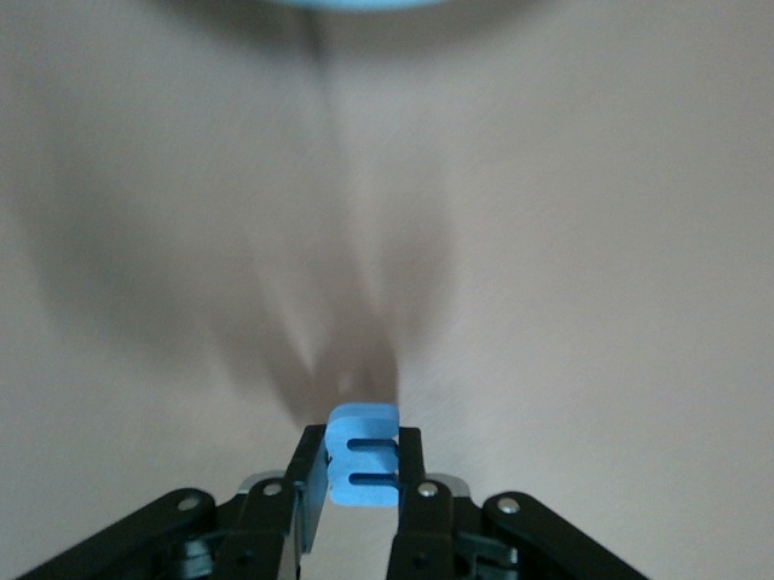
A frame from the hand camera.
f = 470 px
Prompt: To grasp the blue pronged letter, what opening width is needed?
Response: 2.2 centimetres.

